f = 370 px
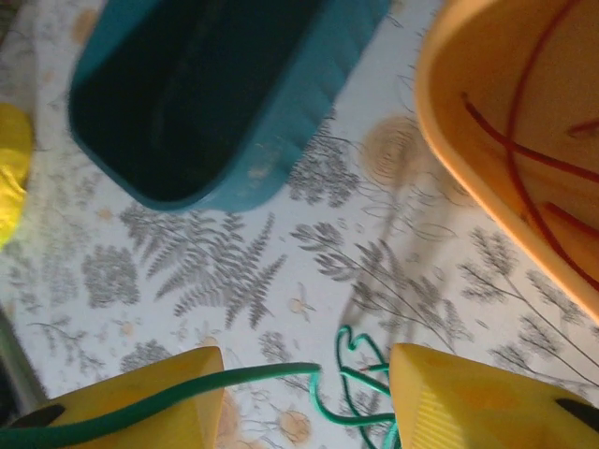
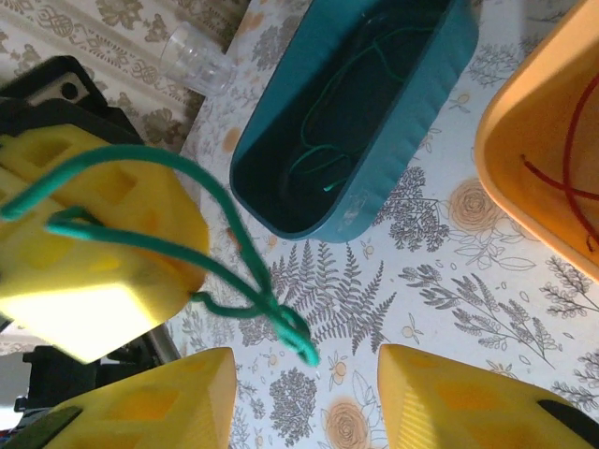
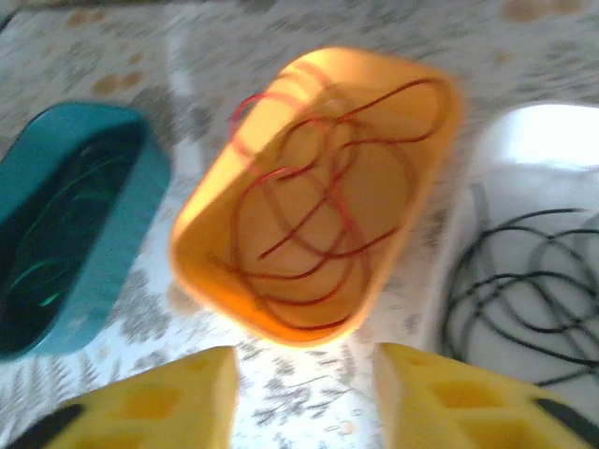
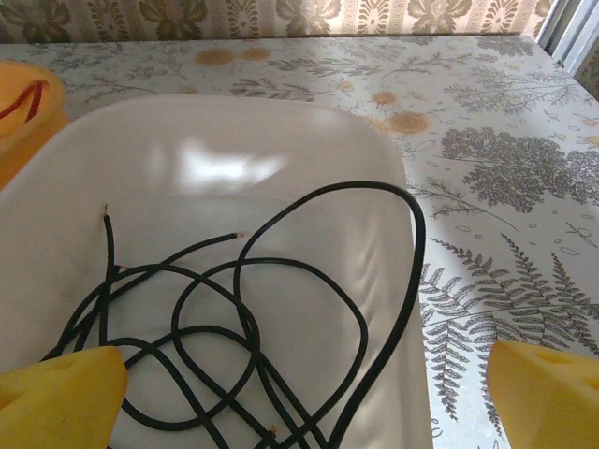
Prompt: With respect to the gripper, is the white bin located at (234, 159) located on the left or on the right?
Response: left

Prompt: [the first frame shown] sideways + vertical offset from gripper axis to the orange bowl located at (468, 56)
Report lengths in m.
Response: 0.068 metres to the right; 0.071 metres up

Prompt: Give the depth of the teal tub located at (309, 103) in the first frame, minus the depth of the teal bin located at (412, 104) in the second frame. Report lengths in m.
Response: -0.068 metres

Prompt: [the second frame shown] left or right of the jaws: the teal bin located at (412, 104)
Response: right

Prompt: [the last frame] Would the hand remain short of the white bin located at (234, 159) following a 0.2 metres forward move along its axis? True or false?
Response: false

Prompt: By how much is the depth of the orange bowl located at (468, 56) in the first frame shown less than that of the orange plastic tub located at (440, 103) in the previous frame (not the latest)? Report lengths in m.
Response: 0.138 metres

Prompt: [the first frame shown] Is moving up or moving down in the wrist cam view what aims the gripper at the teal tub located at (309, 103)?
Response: up

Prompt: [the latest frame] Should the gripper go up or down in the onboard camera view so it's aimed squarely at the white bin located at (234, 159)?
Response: up

